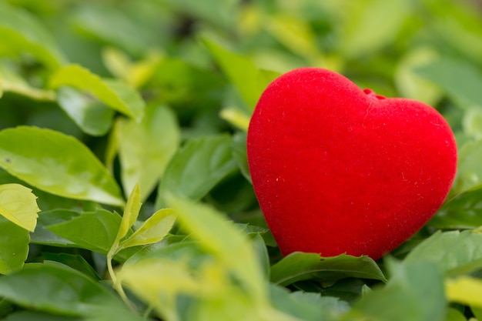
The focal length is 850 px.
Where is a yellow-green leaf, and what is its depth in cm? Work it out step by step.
Pixel: (102, 89)
Edges: (57, 71), (143, 108)
Apparent span = √((143 - 57)² + (108 - 71)²) = 94 px
Actual span ≈ 2.4 cm
Depth = focal length × actual span / apparent span = 850 × 2.4 / 94 = 21.7 cm
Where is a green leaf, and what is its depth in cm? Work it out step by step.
Pixel: (323, 269)
Edges: (271, 269), (379, 267)
Apparent span = √((379 - 271)² + (269 - 267)²) = 108 px
Actual span ≈ 2.2 cm
Depth = focal length × actual span / apparent span = 850 × 2.2 / 108 = 17.3 cm
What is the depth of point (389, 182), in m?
0.174
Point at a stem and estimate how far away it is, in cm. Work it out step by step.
Pixel: (116, 281)
Edges: (107, 253), (133, 311)
Apparent span = √((133 - 107)² + (311 - 253)²) = 64 px
Actual span ≈ 1.2 cm
Depth = focal length × actual span / apparent span = 850 × 1.2 / 64 = 15.9 cm
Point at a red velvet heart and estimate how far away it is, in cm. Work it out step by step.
Pixel: (346, 165)
Edges: (249, 137), (447, 192)
Apparent span = √((447 - 249)² + (192 - 137)²) = 205 px
Actual span ≈ 4.2 cm
Depth = focal length × actual span / apparent span = 850 × 4.2 / 205 = 17.4 cm
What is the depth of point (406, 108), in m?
0.178
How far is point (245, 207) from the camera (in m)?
0.211
